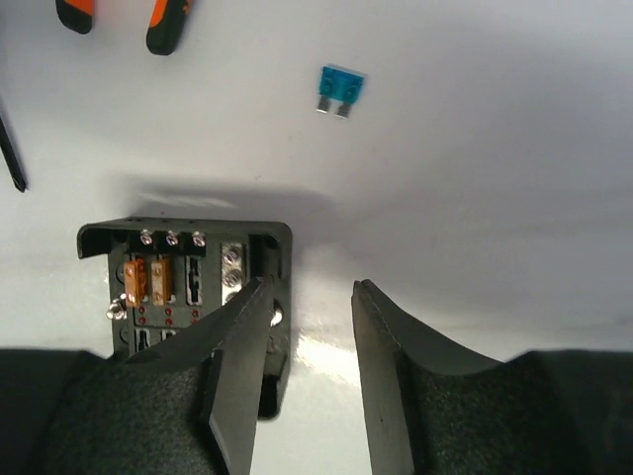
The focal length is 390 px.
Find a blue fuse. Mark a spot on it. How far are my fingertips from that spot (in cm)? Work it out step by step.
Where the fingertips would meet: pixel (304, 287), depth ≈ 14.9 cm
Blue fuse: pixel (341, 84), depth ≈ 17.1 cm
Forward = object depth - fingertip depth = 17.1 - 14.9 = 2.2 cm
Right of the fingertips ≈ 1.6 cm
Down from the fingertips ≈ -8.7 cm
Straight-line distance = √(forward² + right² + down²) = √(2.2² + 1.6² + (-8.7)²) = 9.1 cm
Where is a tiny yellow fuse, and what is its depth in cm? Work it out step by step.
Pixel: (161, 271)
Edge pixels: (161, 259), (161, 305)
Size in pixels = 305 - 259 = 46 px
Real size ≈ 1.9 cm
Depth = focal length · real size / size in pixels = 390 · 1.9 / 46 = 16.1 cm
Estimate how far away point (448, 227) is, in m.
0.181
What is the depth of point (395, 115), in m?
0.175
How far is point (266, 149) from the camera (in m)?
0.181
